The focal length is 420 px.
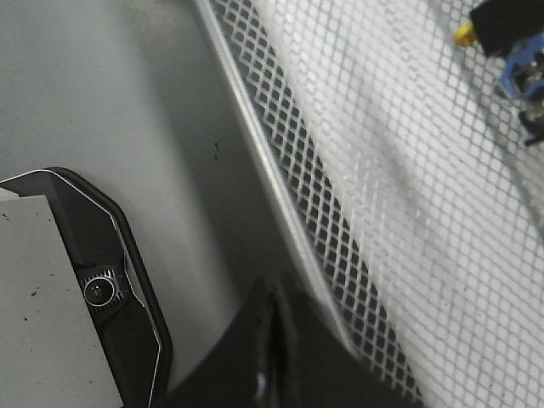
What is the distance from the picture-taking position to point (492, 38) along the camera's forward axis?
0.206 meters

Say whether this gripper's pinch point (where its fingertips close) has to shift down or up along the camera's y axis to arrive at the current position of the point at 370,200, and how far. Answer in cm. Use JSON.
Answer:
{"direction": "up", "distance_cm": 2.9}

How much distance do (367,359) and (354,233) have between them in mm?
62

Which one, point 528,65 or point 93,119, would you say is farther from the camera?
point 93,119

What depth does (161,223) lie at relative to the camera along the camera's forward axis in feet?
3.094

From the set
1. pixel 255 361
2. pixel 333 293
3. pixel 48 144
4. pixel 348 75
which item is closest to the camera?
pixel 255 361

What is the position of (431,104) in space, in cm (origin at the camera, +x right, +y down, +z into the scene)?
(8.8, -4.9, 22.9)

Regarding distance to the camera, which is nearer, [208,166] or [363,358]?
[363,358]

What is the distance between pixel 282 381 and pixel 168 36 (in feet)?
3.419

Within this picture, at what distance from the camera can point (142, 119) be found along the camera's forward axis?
3.199ft

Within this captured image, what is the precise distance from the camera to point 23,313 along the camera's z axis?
561 millimetres

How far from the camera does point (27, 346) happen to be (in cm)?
54.8

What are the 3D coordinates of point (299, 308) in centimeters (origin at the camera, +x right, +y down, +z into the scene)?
(0.7, 2.5, 9.2)

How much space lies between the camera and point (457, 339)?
0.209 metres

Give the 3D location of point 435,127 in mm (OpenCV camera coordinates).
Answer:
(89, -36, 227)

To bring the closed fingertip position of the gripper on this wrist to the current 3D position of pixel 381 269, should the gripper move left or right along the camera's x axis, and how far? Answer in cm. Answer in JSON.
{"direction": "right", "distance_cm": 5.3}

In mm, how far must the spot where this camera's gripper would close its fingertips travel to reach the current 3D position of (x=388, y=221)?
115

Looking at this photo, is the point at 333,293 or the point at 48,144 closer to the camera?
the point at 333,293

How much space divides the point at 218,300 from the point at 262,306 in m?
0.872

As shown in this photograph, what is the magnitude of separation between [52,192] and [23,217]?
5.30 inches

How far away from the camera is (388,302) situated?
8.25 inches

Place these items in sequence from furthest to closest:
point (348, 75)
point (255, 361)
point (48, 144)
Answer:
point (48, 144) → point (348, 75) → point (255, 361)

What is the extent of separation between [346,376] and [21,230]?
0.672 metres

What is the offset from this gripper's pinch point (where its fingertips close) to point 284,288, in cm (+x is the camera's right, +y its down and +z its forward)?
(0.1, -0.9, -1.3)

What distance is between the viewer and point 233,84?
17.1cm

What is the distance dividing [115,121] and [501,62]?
2.892 ft

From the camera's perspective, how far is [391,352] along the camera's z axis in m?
0.210
